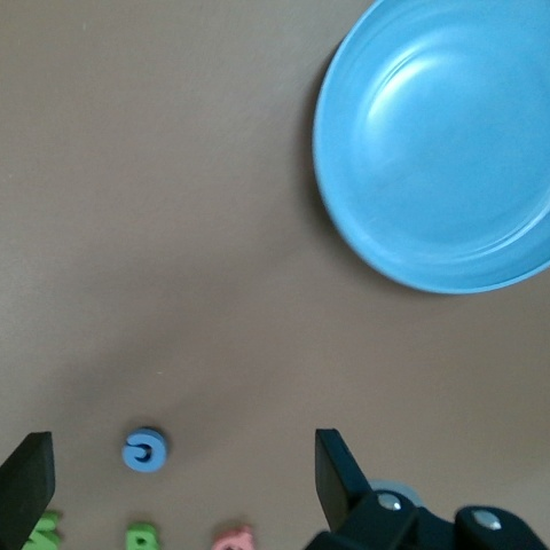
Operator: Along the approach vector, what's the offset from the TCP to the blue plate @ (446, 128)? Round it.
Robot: The gripper's remaining advance to be level with the blue plate is 14 centimetres.
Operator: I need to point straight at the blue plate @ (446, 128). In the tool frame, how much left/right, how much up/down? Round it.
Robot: In the gripper's frame, pointing the fingers straight at the blue plate @ (446, 128) calls for a shift of 16 centimetres to the right and 14 centimetres up.
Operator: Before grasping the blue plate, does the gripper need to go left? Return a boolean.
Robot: False
